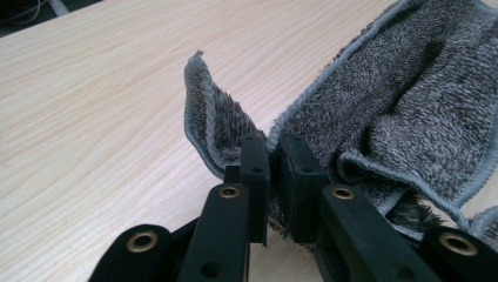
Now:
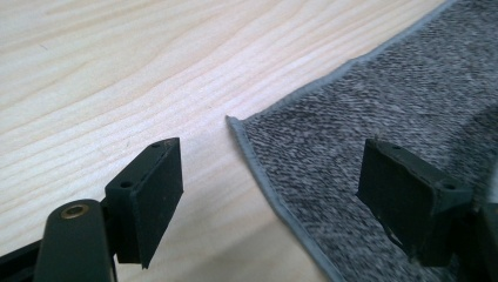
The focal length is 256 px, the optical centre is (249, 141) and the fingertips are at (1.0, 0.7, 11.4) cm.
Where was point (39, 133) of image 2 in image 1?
[2, 228]
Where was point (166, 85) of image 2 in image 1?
[93, 174]
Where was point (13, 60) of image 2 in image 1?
out of view
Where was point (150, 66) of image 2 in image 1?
[82, 163]
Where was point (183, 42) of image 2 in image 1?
[106, 141]
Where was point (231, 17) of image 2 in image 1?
[140, 116]
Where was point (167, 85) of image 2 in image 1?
[94, 174]
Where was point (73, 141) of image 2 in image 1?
[26, 229]
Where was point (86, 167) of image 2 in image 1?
[34, 245]
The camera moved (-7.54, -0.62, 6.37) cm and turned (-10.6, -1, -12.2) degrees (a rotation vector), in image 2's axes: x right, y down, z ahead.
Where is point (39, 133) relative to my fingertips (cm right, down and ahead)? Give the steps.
In image 1: (2, 228)
Lens distortion: small
Corrected for the turn = (2, 228) rotated by (10.6, 1, 12.2) degrees = (9, 127)
Disparity in x = 9 − 39 = -30 px
Pixels from centre = 9 − 249 = -240 px
Depth = (focal length × move right − pixels from centre × move ahead) / disparity = (256 × (-7.54) − (-240) × 6.37) / (-30) = (-1930.24 − (-1528.8)) / (-30) = -401.44 / (-30) = 13.4 cm
Right of the camera = (x − centre x) × depth / focal length = (39 − 249) × 13.4 / 256 = -11.0 cm
Down from the camera = (y − centre y) × depth / focal length = (133 − 141) × 13.4 / 256 = -0.4 cm
Offset = (right, down, depth) − fingertips = (-11.0, -0.4, 13.4) − (1.0, 0.7, 11.4) = (-12.0, -1.1, 2.0) cm
If I closed now, would that point be between the fingertips? no
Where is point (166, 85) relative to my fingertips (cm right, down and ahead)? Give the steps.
In image 1: (93, 174)
Lens distortion: small
Corrected for the turn = (93, 174) rotated by (10.6, 1, 12.2) degrees = (100, 94)
Disparity in x = 100 − 166 = -66 px
Pixels from centre = 100 − 249 = -149 px
Depth = (focal length × move right − pixels from centre × move ahead) / disparity = (256 × (-7.54) − (-149) × 6.37) / (-66) = (-1930.24 − (-949.13)) / (-66) = -981.11 / (-66) = 14.9 cm
Right of the camera = (x − centre x) × depth / focal length = (166 − 249) × 14.9 / 256 = -4.8 cm
Down from the camera = (y − centre y) × depth / focal length = (85 − 141) × 14.9 / 256 = -3.3 cm
Offset = (right, down, depth) − fingertips = (-4.8, -3.3, 14.9) − (1.0, 0.7, 11.4) = (-5.8, -4.0, 3.5) cm
If I closed now, would that point be between the fingertips? no
